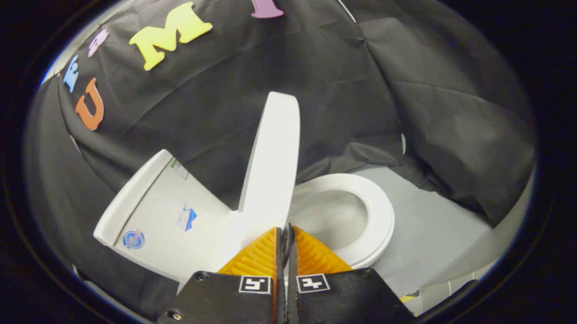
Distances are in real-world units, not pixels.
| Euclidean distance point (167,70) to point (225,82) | 33.7cm |
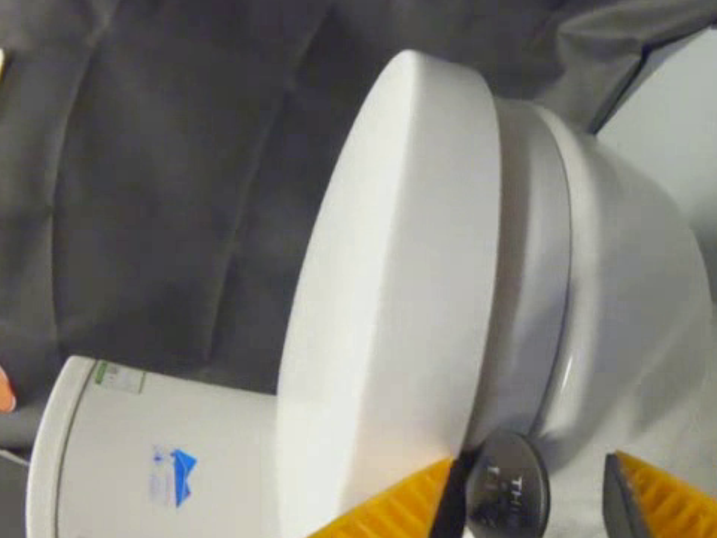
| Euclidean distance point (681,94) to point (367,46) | 59.0cm |
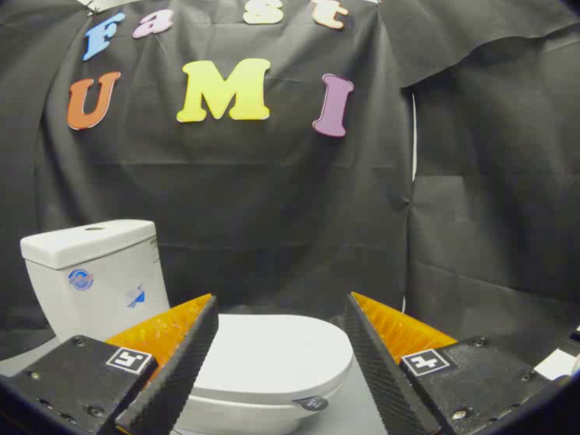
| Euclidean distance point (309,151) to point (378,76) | 54.0cm |
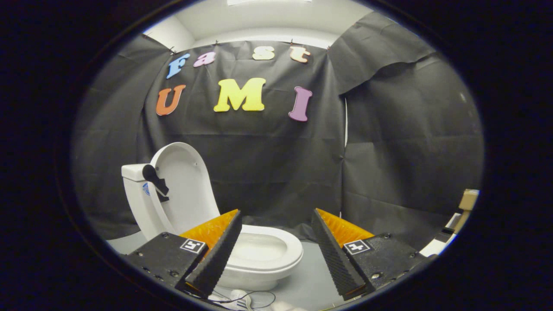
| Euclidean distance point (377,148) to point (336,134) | 38.3cm |
